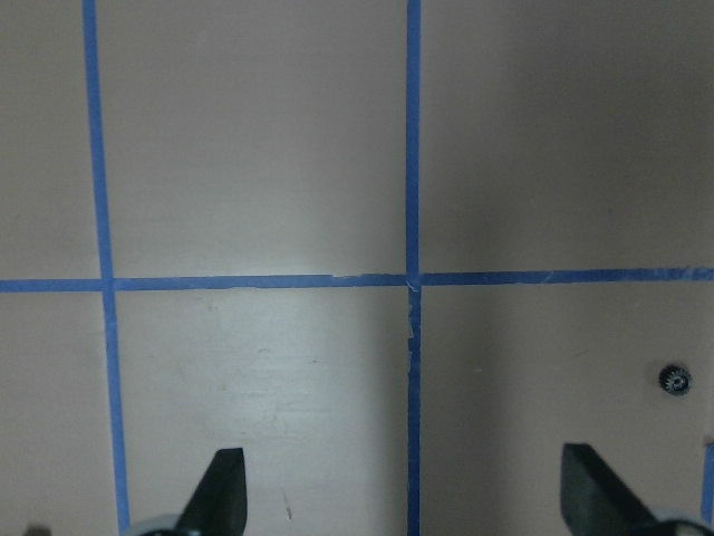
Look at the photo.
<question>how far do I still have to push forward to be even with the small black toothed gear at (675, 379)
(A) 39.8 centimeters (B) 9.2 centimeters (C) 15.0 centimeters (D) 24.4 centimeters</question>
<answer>D</answer>
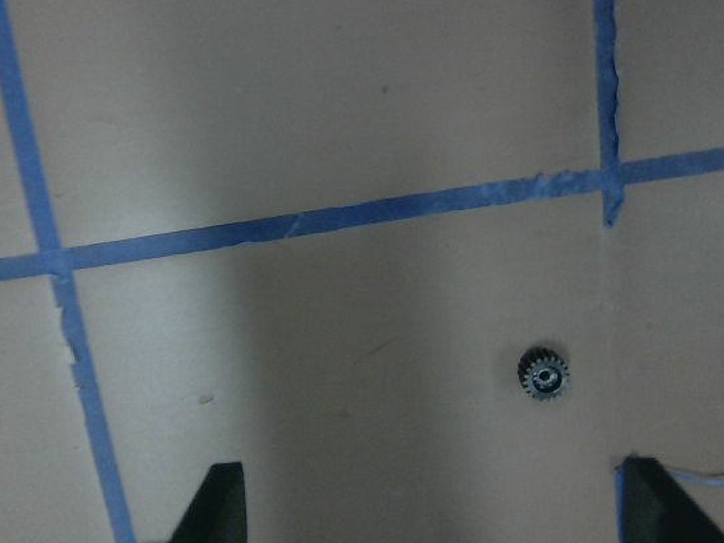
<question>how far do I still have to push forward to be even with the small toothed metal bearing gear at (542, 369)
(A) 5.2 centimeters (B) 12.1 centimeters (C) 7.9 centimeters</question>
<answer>B</answer>
